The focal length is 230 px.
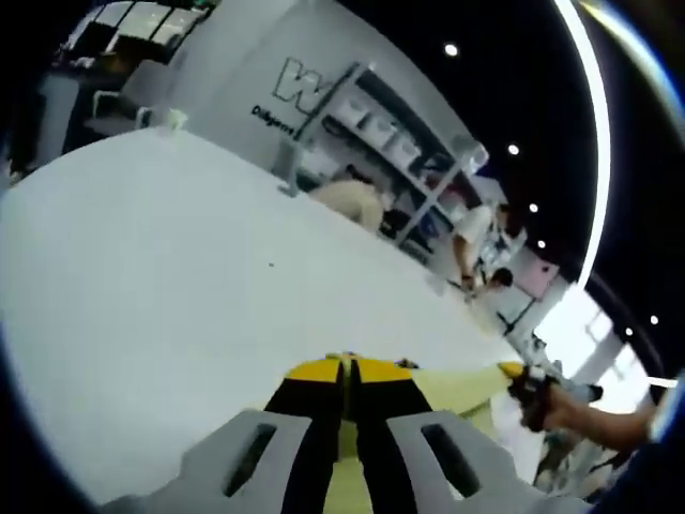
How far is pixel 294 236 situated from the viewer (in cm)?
30.6

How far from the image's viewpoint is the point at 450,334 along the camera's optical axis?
372mm

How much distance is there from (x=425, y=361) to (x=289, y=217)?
284 mm

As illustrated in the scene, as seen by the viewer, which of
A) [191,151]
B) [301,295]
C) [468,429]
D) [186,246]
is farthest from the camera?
[191,151]

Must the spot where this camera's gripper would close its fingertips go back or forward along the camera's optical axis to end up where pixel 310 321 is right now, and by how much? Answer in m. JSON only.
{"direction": "forward", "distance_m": 0.096}

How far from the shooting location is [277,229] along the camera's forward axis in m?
0.29

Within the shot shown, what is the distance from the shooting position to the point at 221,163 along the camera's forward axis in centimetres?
31.7

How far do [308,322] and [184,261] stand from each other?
136 millimetres

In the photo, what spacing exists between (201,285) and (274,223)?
148mm

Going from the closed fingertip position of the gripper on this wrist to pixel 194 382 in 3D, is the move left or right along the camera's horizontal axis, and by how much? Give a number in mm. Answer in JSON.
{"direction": "left", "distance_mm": 104}

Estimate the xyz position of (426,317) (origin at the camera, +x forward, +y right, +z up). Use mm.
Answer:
(362, 134, -101)

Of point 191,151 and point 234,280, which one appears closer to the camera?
point 234,280

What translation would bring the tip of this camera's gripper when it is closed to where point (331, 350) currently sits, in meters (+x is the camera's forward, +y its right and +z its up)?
(0.084, -0.013, -0.039)

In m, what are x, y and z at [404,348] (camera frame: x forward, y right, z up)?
(0.270, 0.072, -0.116)

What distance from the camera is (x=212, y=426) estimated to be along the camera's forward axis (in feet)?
0.33

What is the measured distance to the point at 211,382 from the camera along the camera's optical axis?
0.12 m

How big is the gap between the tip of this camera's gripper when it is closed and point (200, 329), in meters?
0.12

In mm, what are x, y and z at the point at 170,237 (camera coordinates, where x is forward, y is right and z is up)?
(176, -177, 21)

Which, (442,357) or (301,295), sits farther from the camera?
(442,357)

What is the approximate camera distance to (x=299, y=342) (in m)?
0.20

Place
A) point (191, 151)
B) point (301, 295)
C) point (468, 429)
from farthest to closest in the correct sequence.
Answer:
point (191, 151) > point (301, 295) > point (468, 429)

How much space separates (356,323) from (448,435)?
0.21 meters

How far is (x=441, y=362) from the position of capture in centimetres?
29.7

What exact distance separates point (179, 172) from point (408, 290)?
1.364 ft

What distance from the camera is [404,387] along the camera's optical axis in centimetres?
8.0

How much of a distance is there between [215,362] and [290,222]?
229mm

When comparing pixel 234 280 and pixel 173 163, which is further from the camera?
pixel 173 163
